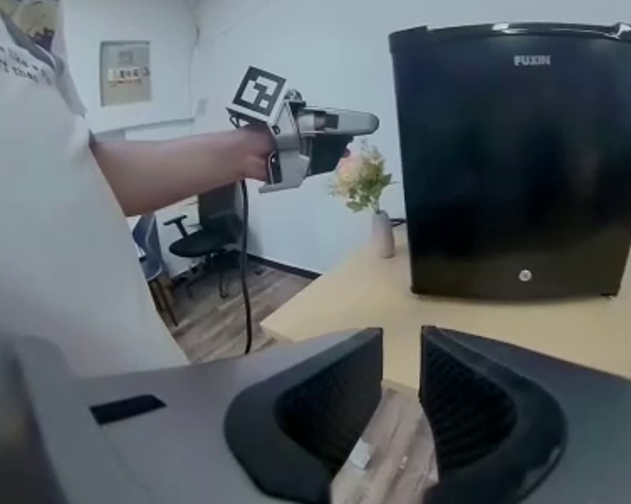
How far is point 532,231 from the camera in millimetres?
293

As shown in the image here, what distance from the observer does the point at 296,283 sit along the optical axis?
83.70 inches

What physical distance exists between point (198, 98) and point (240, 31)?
2.829 feet

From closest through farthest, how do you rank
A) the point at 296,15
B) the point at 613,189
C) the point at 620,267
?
the point at 613,189
the point at 620,267
the point at 296,15

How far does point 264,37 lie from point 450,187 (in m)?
1.859

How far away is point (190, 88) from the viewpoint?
218.7 cm

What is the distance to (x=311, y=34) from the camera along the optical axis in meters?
1.210

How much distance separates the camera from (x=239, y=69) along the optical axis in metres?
1.724

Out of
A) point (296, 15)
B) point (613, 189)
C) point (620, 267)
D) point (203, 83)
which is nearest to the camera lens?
point (613, 189)

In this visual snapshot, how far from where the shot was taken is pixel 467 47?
0.750 ft

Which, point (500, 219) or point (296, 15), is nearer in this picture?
point (500, 219)

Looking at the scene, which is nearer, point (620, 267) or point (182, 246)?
point (620, 267)

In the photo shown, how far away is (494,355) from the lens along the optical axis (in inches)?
2.73

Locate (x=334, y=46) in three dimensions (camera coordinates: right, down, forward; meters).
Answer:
(0.031, -1.124, 1.147)

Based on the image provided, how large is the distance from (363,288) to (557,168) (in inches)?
17.62

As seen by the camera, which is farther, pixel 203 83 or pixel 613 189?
pixel 203 83

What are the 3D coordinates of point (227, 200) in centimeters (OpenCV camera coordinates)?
(-80.1, -43.4, 232.4)

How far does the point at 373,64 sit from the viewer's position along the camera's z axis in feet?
3.460

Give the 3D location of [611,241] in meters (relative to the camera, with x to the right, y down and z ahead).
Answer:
(0.458, 0.008, 0.226)

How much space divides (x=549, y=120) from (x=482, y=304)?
1.128ft

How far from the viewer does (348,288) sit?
583 millimetres

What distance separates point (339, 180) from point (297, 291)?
1.567 metres

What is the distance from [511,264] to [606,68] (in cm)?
34.6
